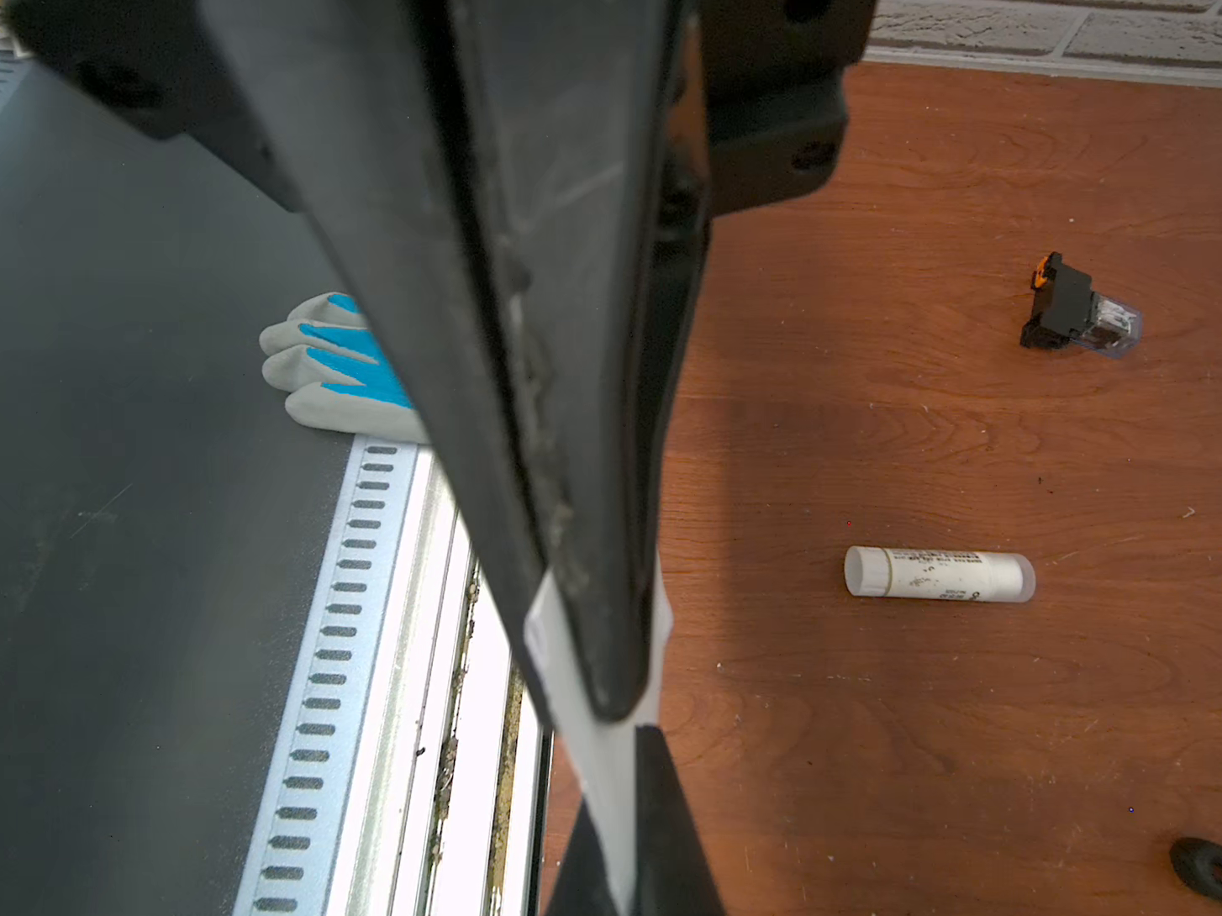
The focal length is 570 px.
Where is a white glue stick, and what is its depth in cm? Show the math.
Location: (991, 577)
Endpoints: (844, 570), (1035, 578)
Apparent span = √((1035 - 844)² + (578 - 570)²) = 191 px
Real span ≈ 10.4 cm
Distance from the camera = focal length · real span / apparent span = 570 · 10.4 / 191 = 31.0 cm
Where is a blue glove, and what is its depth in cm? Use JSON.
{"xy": [329, 367], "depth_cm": 33.7}
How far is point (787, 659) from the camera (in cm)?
31.2
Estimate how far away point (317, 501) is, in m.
0.335
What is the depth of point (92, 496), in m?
0.328
